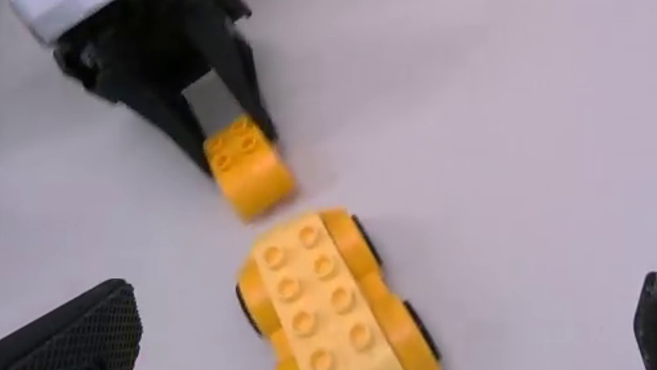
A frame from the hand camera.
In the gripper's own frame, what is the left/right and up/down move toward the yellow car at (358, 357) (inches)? 0.4 to the left / 3.3 down
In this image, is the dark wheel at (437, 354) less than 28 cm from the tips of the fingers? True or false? true
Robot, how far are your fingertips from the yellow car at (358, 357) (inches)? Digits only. 4.0
